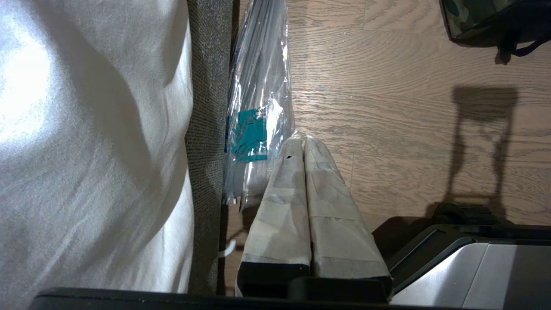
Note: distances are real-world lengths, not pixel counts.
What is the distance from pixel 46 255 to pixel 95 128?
0.218 feet

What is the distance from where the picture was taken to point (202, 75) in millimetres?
333

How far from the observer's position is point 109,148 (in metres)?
0.162

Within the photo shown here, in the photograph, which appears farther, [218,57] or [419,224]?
[419,224]

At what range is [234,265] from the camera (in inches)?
24.93

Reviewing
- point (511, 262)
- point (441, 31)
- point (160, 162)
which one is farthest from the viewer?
point (441, 31)

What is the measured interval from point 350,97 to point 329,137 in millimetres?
97

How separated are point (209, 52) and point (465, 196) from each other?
1.955ft

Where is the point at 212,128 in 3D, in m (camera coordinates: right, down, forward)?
(-0.090, -0.043, 0.394)

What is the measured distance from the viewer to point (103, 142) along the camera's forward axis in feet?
0.517

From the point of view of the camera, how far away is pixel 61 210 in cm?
13.6

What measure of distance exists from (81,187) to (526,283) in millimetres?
521

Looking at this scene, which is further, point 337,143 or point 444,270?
point 337,143

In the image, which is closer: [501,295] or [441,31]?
[501,295]

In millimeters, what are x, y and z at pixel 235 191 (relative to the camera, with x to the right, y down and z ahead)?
(-80, 63, 546)

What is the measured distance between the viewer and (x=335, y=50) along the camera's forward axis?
0.595m

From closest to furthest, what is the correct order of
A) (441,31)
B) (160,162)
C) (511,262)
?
(160,162), (511,262), (441,31)

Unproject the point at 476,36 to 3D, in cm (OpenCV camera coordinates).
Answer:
(40.7, -24.9, 56.2)

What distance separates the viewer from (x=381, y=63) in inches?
23.28

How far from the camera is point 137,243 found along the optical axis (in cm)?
20.7

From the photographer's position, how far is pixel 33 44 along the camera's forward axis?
0.392 ft

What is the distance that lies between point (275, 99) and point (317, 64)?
13.1 cm

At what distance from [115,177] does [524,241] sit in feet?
1.598
